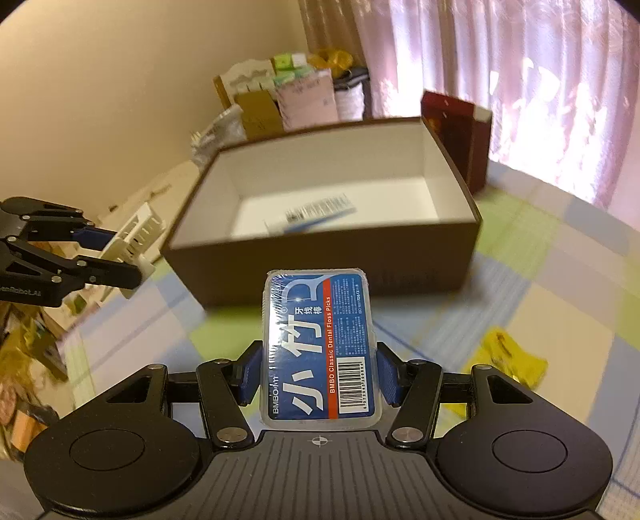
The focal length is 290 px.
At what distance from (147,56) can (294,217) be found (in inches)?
58.85

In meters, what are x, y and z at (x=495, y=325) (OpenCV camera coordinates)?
(0.194, 0.054, 0.285)

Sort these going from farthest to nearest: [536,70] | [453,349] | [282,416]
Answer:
[536,70] > [453,349] > [282,416]

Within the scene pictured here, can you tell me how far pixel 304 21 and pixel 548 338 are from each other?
1.996m

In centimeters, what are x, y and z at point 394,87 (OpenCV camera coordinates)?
(40.1, -101.3, 133.4)

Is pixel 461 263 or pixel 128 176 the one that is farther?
pixel 128 176

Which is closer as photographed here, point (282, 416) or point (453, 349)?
point (282, 416)

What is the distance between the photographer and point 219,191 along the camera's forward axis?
439mm

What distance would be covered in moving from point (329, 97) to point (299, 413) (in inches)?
56.14

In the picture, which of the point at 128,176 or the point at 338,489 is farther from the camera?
the point at 128,176

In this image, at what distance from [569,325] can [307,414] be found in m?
0.334

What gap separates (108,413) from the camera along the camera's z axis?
0.055 meters

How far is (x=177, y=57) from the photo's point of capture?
45.33 inches

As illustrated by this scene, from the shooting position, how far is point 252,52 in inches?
55.52

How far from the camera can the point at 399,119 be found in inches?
15.27

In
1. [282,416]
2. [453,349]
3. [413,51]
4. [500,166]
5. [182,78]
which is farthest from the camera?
[182,78]

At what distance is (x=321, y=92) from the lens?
3.837 ft

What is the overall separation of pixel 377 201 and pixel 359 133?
4.30 inches

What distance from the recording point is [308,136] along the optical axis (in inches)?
16.63

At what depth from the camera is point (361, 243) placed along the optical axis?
0.887 ft

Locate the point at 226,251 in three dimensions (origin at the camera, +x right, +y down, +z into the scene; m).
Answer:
(-0.093, -0.025, 0.290)

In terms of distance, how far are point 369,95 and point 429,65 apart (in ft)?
1.417

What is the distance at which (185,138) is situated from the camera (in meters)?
1.465
